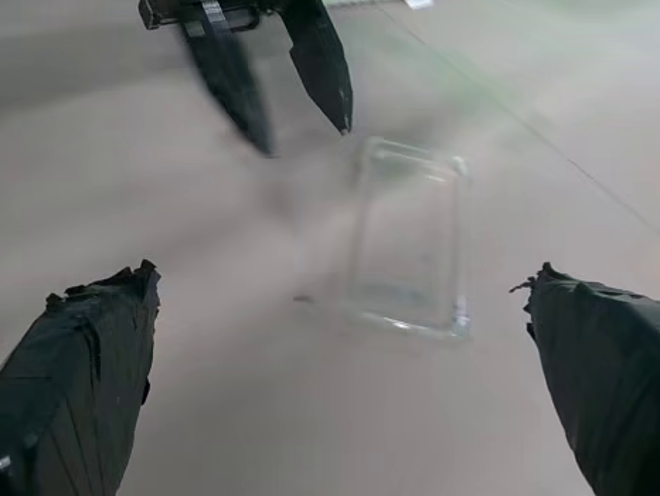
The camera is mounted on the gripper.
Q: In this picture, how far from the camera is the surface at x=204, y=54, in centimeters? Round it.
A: Roughly 24 centimeters.
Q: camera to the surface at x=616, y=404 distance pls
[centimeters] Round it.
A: Roughly 8 centimeters.
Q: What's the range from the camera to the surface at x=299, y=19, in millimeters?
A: Roughly 275 millimeters.
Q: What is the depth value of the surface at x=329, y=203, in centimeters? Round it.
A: Roughly 29 centimeters.
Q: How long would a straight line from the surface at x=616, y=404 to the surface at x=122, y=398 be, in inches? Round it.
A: Roughly 3 inches.
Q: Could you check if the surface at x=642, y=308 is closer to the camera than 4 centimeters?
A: No.
